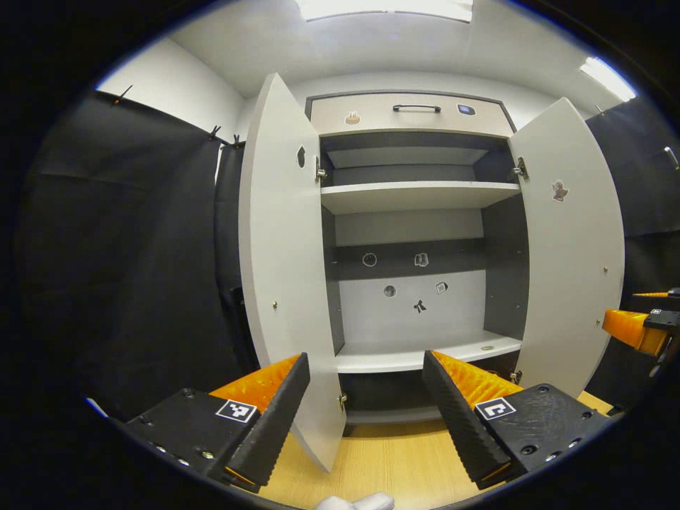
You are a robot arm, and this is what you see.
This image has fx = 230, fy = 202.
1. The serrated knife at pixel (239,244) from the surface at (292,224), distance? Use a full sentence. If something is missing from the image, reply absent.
absent
2. Find the shoe cabinet. Give the pixel, then the depth in m. If something is missing from the image, reply absent.
(415,195), 0.47 m
3. Give me the depth of the surface at (205,171). Use a full sentence.
Relative to the camera, the surface at (205,171) sits at a depth of 0.85 m.
4. Give a pixel on the dark handle, and its distance along the optical axis in m. If something is missing from the image, reply absent.
(416,108), 0.40 m
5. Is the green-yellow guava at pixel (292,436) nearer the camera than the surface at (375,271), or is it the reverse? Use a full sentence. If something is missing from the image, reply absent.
absent
6. distance camera the surface at (319,397)
Use a full sentence.
The surface at (319,397) is at a depth of 0.30 m.
